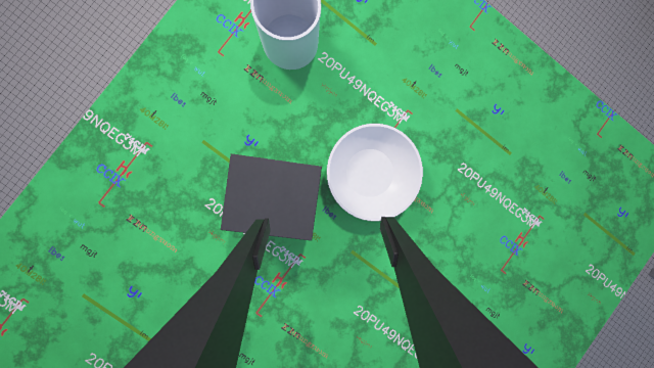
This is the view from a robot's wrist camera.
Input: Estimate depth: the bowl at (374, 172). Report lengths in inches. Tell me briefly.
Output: About 14.5 inches.
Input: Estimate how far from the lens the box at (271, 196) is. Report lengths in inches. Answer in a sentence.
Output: The depth is 10.5 inches.
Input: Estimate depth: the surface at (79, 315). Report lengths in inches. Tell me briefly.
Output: Close to 13.6 inches.
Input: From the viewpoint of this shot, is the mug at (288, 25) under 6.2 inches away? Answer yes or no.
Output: no
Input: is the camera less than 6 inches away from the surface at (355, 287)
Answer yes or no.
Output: no
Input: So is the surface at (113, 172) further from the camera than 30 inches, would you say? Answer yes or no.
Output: no
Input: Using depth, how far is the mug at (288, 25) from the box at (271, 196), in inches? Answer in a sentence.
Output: My estimate is 9.8 inches.
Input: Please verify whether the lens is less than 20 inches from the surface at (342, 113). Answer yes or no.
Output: yes
